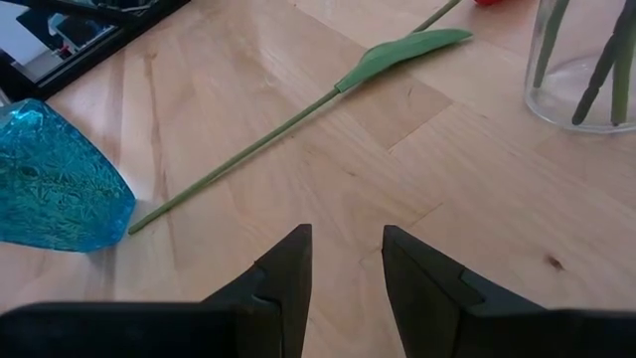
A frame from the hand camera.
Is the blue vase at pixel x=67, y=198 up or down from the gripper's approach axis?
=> down
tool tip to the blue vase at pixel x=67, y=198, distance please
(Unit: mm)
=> 188
